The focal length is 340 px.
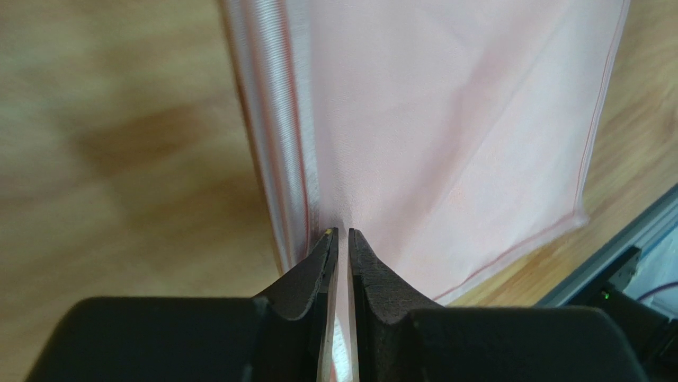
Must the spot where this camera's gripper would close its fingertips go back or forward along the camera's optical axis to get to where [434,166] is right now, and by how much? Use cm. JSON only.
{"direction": "forward", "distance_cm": 3.0}

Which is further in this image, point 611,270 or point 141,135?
point 611,270

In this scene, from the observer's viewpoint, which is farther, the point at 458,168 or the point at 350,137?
the point at 458,168

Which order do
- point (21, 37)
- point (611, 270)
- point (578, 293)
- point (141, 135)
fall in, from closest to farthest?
1. point (21, 37)
2. point (141, 135)
3. point (578, 293)
4. point (611, 270)

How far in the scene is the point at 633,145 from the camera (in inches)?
12.19

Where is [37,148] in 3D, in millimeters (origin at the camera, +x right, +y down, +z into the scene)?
(-80, -12, 89)

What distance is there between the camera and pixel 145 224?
111mm

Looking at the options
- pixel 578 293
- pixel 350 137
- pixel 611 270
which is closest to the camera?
pixel 350 137

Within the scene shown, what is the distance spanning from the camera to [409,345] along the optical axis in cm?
3.6

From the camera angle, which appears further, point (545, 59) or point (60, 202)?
point (545, 59)

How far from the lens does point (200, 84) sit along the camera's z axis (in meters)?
0.104

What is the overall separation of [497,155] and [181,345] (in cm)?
20.8

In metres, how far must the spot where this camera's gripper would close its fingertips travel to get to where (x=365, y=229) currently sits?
0.021

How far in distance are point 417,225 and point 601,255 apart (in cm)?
31.9

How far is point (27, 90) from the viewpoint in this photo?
84mm

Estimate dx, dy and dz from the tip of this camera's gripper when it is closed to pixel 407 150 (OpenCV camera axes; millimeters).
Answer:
(31, -39, 13)

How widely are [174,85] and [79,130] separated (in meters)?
0.028

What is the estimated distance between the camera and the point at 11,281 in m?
0.097

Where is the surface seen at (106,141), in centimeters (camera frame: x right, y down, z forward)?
(-6.7, -1.5, 9.6)

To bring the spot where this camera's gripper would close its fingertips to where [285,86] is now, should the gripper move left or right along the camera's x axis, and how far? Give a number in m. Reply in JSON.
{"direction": "left", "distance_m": 0.019}

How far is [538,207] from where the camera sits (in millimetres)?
257

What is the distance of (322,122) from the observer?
0.131 meters

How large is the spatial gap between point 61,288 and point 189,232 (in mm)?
40

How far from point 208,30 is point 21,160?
60 millimetres

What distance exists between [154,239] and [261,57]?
69 mm

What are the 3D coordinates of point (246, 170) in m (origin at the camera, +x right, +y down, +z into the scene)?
(-0.035, -0.008, 0.122)

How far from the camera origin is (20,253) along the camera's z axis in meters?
0.096
